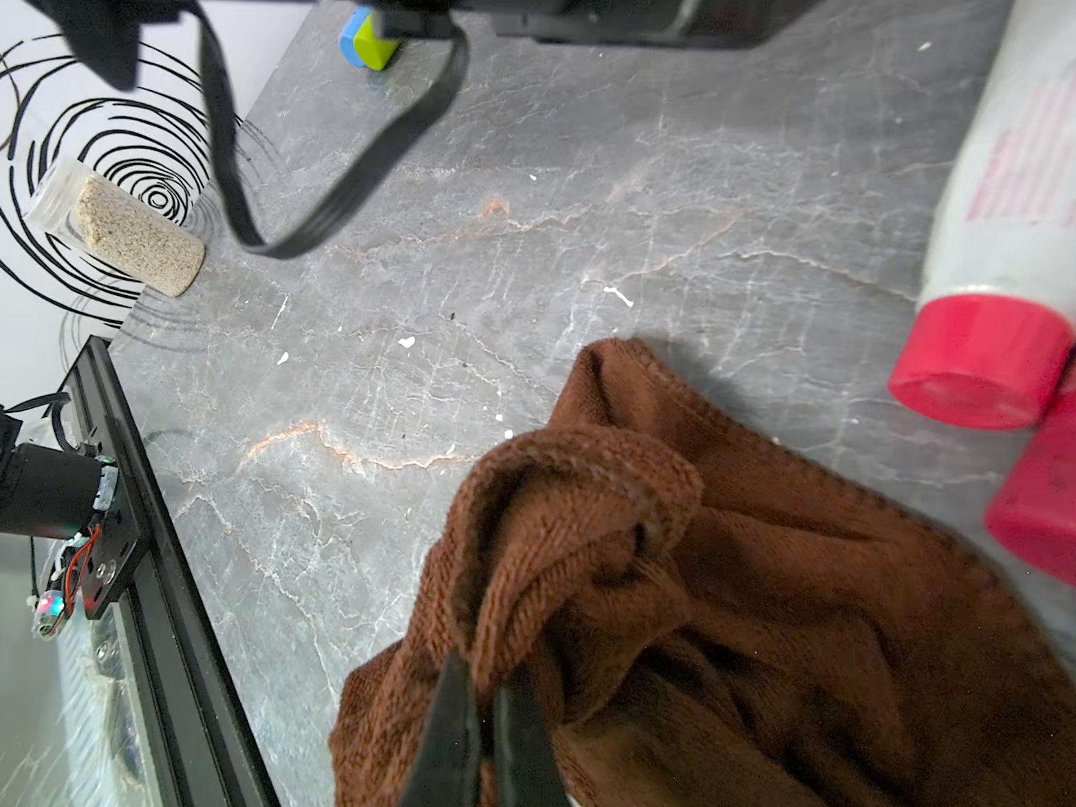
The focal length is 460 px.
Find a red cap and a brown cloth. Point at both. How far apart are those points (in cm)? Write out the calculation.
Red cap: at (980, 364), depth ≈ 10.1 cm
Brown cloth: at (773, 649), depth ≈ 11.8 cm
Offset in the image plane ≈ 7.5 cm
Depth offset = 11.8 − 10.1 = 1.7 cm
Total distance = √(offset in the image plane² + depth offset²) = √(7.5² + 1.7²) = 7.7 cm
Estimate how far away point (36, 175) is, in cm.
51.5
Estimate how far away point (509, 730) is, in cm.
7.4
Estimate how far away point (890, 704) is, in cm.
10.5
